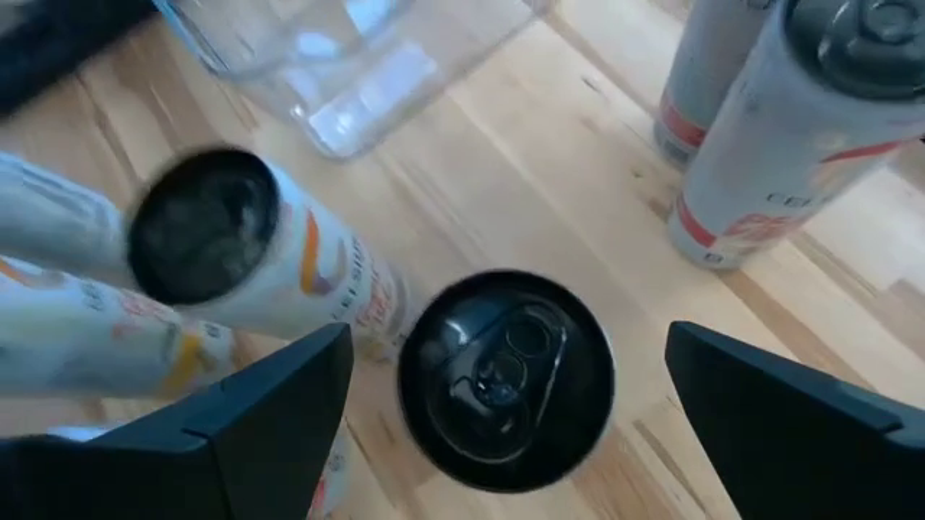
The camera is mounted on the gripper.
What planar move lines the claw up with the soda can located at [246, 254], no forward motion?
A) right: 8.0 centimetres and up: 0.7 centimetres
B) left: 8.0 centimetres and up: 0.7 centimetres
B) left: 8.0 centimetres and up: 0.7 centimetres
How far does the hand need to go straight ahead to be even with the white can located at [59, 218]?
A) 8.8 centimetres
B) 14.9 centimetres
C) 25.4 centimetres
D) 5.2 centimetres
B) 14.9 centimetres
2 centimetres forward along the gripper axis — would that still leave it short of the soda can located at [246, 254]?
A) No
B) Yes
B) Yes
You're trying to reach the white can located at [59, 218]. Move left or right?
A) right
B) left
B) left
